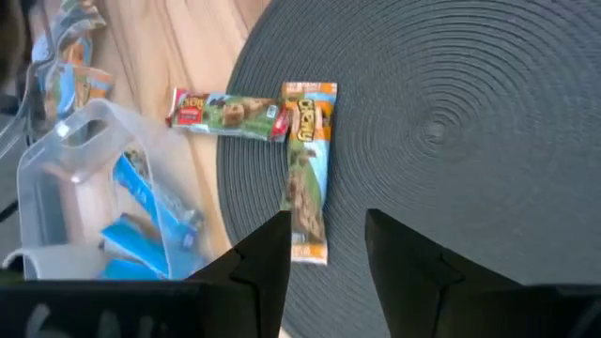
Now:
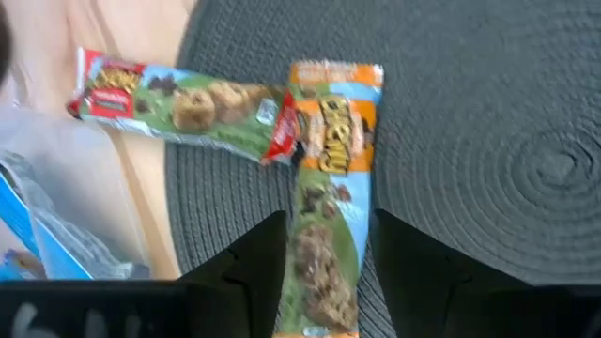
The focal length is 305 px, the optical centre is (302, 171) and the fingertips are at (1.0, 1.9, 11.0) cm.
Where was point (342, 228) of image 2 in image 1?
[310, 171]
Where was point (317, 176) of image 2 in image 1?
[297, 143]
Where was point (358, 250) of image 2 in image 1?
[320, 184]
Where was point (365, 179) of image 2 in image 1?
[324, 144]
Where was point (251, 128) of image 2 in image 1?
[262, 120]
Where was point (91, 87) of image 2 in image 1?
[179, 108]
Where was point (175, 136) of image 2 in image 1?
[222, 131]
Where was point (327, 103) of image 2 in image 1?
[301, 103]
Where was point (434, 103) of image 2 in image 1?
[364, 101]
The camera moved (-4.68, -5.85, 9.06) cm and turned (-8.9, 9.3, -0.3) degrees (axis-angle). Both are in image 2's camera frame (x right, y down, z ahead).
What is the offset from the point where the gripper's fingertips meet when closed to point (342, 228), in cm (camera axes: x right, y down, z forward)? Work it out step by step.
In image 1: (310, 171)
Lens distortion: small
Without the rotation = (310, 171) rotated by (8.9, -9.3, 0.3) degrees = (260, 123)
Shift in y = 123 - 228 = -105 px
Pixels from centre = 123 - 171 = -48 px
Depth = (focal length · move down - pixels from centre · move ahead) / shift = (305 · (-5.85) - (-48) · 9.06) / (-105) = (-1784.25 - (-434.88)) / (-105) = -1349.37 / (-105) = 12.9 cm
Right of the camera = (x - centre x) · depth / focal length = (342 - 302) · 12.9 / 305 = 1.7 cm
Down from the camera = (y - centre y) · depth / focal length = (228 - 171) · 12.9 / 305 = 2.4 cm
Offset = (right, down, depth) - fingertips = (1.7, 2.4, 12.9) - (1.0, 1.9, 11.0) = (0.7, 0.5, 1.9) cm
Is that point where the fingertips would close? no
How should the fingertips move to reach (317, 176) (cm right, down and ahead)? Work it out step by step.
In image 1: (297, 143)
Lens distortion: small
Without the rotation = (297, 143) rotated by (8.9, -9.3, 0.3) degrees = (246, 93)
Shift in y = 93 - 176 = -83 px
Pixels from centre = 93 - 171 = -78 px
Depth = (focal length · move down - pixels from centre · move ahead) / shift = (305 · (-5.85) - (-78) · 9.06) / (-83) = (-1784.25 - (-706.68)) / (-83) = -1077.57 / (-83) = 13.0 cm
Right of the camera = (x - centre x) · depth / focal length = (317 - 302) · 13.0 / 305 = 0.6 cm
Down from the camera = (y - centre y) · depth / focal length = (176 - 171) · 13.0 / 305 = 0.2 cm
Offset = (right, down, depth) - fingertips = (0.6, 0.2, 13.0) - (1.0, 1.9, 11.0) = (-0.4, -1.7, 2.0) cm
Is that point where the fingertips would close? no
